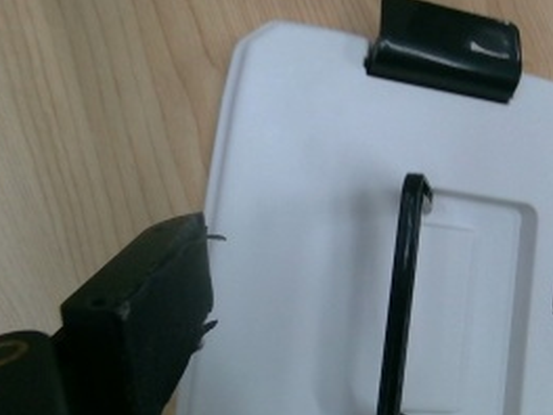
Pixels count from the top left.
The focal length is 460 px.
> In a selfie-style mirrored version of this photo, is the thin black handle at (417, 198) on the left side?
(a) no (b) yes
(b)
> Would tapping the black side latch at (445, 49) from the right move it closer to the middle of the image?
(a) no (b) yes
(b)
